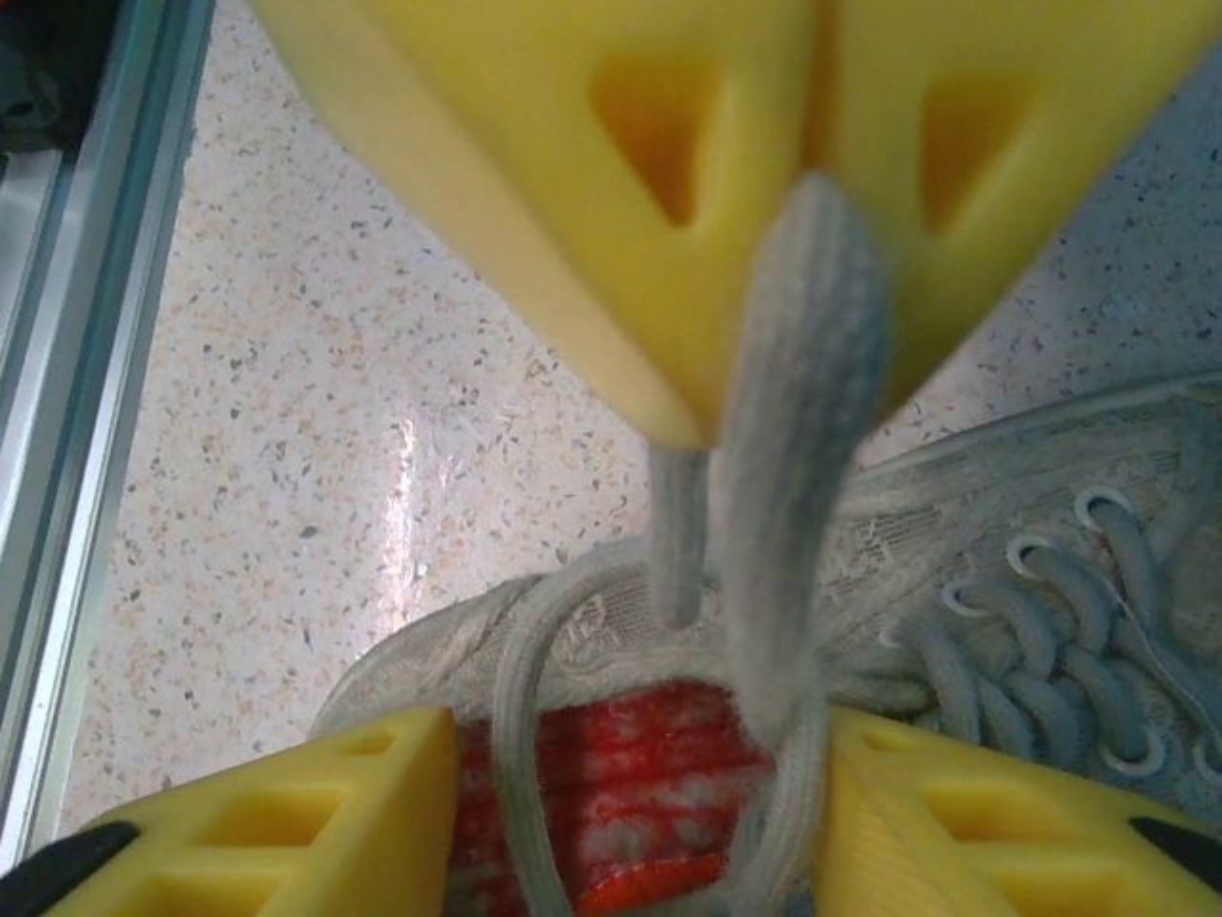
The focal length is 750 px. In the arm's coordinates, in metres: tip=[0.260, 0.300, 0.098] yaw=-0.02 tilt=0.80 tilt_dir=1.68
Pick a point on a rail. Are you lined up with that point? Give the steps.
Rail: pixel (77, 383)
Going straight down, the gripper lands at: (647, 739)
Error right in the image ≈ -0.191 m
Error up in the image ≈ 0.108 m
Image right, in the arm's axes = (cos(yaw), sin(yaw)) = (cos(-0.02), sin(-0.02)) = (1.000, -0.020)
Image up, in the arm's axes = (-sin(yaw), cos(yaw)) = (0.020, 1.000)
Move = error right * image right + error up * image up = -0.191 * (1.000, -0.020) + 0.108 * (0.020, 1.000) = (-0.189, 0.112) m
Goal = tip + move = (0.260, 0.300) + (-0.189, 0.112) = (0.071, 0.412) m
Length of the move = sqrt((-0.189)^2 + 0.112^2) = 0.220 m
Lined up (within 0.02 m)? 0.220 >= 0.02, so no
